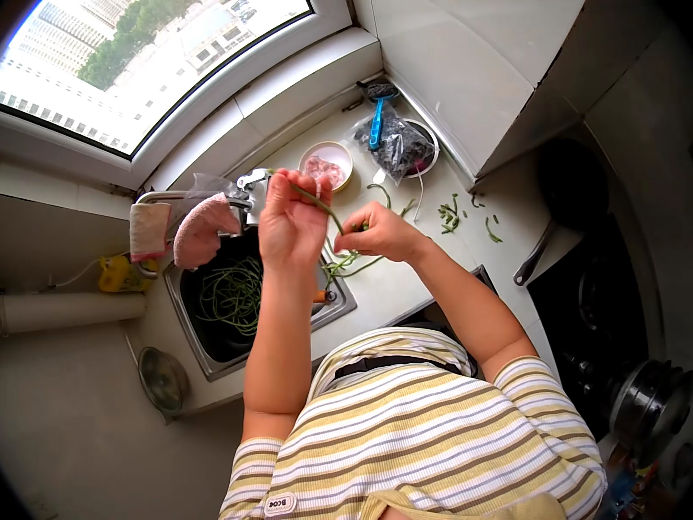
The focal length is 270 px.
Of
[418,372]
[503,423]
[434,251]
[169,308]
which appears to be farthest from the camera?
[169,308]

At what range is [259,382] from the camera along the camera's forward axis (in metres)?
0.295

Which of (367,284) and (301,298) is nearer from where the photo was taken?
(301,298)

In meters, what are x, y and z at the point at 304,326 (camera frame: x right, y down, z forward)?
(-0.051, 0.081, 0.312)

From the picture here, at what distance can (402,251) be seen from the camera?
346mm

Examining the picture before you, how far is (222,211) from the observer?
0.512 meters

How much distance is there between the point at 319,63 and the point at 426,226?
501 mm

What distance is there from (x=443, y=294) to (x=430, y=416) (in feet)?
0.604

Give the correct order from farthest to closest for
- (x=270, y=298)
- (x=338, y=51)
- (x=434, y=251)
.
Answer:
(x=338, y=51), (x=434, y=251), (x=270, y=298)

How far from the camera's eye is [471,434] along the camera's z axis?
0.573 feet

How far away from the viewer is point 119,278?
655 mm

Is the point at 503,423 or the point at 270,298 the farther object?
the point at 270,298

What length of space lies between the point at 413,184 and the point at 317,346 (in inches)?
18.68

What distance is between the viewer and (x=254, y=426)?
29.0cm

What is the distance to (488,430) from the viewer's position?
17.2 cm

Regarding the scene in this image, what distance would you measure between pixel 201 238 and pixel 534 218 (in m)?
0.812

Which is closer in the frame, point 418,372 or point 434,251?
point 418,372

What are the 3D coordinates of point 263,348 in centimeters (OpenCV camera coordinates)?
(-10.3, 10.8, 30.3)

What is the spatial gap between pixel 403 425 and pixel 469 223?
0.534 m

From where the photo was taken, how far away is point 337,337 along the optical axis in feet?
2.130

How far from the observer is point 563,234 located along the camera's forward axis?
540mm

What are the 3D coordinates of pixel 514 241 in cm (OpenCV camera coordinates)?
(43.1, -5.0, 58.1)

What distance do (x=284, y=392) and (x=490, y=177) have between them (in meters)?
0.669
